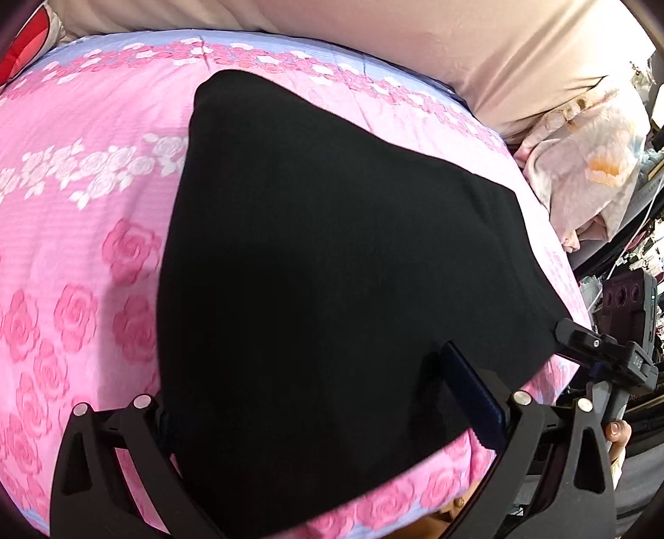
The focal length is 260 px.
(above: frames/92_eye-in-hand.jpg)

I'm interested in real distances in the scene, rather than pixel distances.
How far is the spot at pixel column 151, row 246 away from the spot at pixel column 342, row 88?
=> Around 0.319 metres.
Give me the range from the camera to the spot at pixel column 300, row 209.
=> 0.120 metres, roughly.
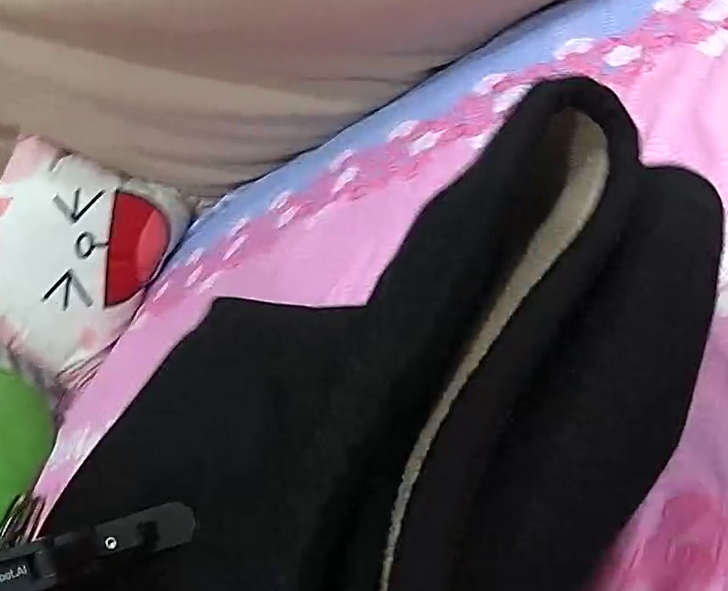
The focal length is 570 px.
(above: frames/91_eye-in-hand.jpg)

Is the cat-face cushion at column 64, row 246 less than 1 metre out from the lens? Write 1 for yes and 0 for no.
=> 1
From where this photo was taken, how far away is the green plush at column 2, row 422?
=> Its depth is about 0.699 metres.
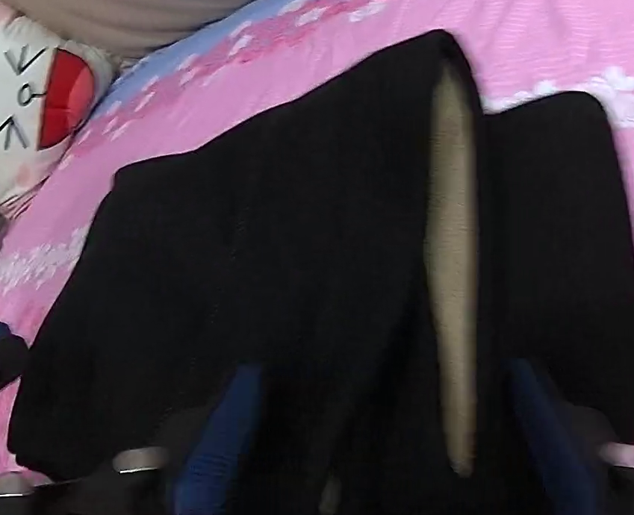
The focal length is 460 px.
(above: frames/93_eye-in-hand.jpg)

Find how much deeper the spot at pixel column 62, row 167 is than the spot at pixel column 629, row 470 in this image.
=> Just about 0.610 metres.
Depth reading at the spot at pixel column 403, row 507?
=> 0.110 metres, roughly.
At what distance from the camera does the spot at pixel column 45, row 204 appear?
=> It's about 0.622 metres away.
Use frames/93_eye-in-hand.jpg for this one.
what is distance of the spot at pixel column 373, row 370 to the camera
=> I'd say 0.132 metres.
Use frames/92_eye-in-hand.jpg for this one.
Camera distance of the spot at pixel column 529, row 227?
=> Approximately 0.351 metres.
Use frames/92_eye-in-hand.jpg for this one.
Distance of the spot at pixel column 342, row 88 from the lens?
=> Looks like 0.296 metres.
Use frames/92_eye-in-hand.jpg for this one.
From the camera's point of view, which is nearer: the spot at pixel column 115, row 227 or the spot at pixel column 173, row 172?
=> The spot at pixel column 115, row 227 is closer.
